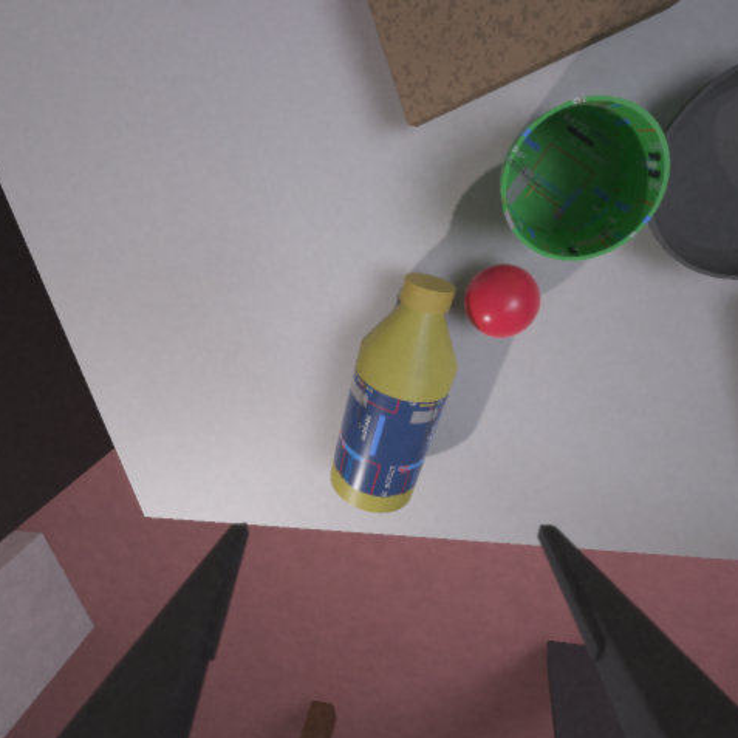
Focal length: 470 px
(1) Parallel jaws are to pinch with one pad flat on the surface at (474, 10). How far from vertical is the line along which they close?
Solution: Roughly 0°.
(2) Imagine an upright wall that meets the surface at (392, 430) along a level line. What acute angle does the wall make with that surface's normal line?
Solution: Roughly 8°.
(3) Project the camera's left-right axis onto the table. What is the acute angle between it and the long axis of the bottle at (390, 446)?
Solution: Roughly 77°.
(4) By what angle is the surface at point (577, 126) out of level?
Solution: Roughly 0°.
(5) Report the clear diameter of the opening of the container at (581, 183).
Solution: Roughly 6.0 cm.
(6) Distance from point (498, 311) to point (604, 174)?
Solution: Roughly 9.0 cm.
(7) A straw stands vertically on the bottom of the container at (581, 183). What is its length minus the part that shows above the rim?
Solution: Roughly 6.6 cm.
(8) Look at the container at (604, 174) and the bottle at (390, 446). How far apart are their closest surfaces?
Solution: Roughly 4.6 cm.
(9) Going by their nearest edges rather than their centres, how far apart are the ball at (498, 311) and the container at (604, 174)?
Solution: Roughly 1.9 cm.
